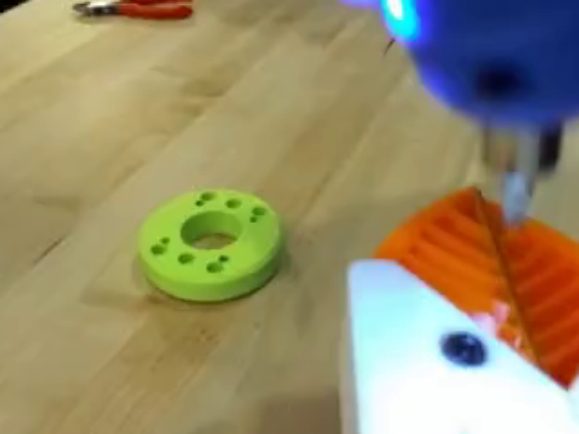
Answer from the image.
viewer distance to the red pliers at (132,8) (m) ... 0.727
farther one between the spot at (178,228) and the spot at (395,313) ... spot at (178,228)
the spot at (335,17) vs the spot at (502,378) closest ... spot at (502,378)
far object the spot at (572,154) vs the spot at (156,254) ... spot at (572,154)
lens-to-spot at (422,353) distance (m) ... 0.111
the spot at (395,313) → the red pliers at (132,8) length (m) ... 0.683
